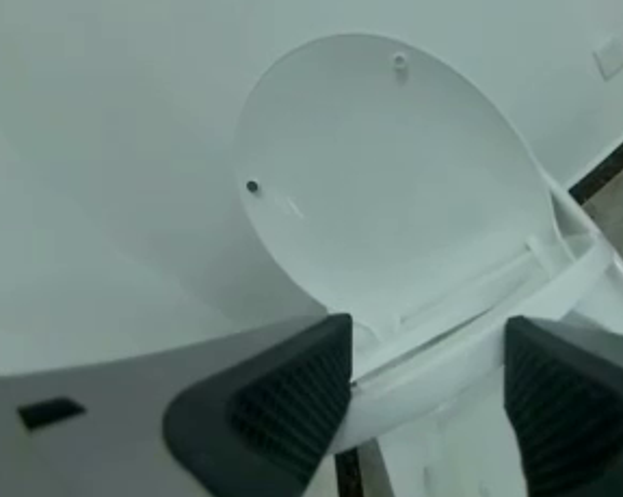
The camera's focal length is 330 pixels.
Depth to the surface at (299, 128), please. Measure in mm. No need to be exact. Reply in plain English.
From the viewpoint of this photo, the surface at (299, 128) is 379 millimeters away.

distance from camera to the surface at (234, 230)? Measure in mm. No need to be exact. Reply in plain English.
Judging by eye, the surface at (234, 230) is 834 millimeters from the camera.

In this picture, how far from the camera is the surface at (167, 98)? Measure in mm. No need to be exact. Reply in plain English.
The distance from the camera to the surface at (167, 98) is 644 millimeters.

How far is it from the surface at (217, 251) over to the surface at (167, 98)? Measure in mm. No need to be exact. Reply in plain English.
In the real scene, the surface at (217, 251) and the surface at (167, 98) are separated by 389 millimeters, point to point.

Tell me the distance between the camera and the surface at (347, 253). Measure in mm. No need to be exact. Reply in plain English.
The surface at (347, 253) sits 460 millimeters from the camera.

I'm checking: the surface at (351, 243) further than 210 millimeters from the camera? Answer yes or no.
Yes

Compare the surface at (217, 251) with the surface at (531, 59): which one is closer to the camera? Reply in plain English.
Comparing the surface at (217, 251) and the surface at (531, 59), the smaller distance from the camera belongs to the surface at (531, 59).

How far do you reckon the surface at (347, 253) is from the surface at (351, 243)? Measure in mm. No need to be exact. Reply in plain English.
The direct distance between the surface at (347, 253) and the surface at (351, 243) works out to 19 millimeters.

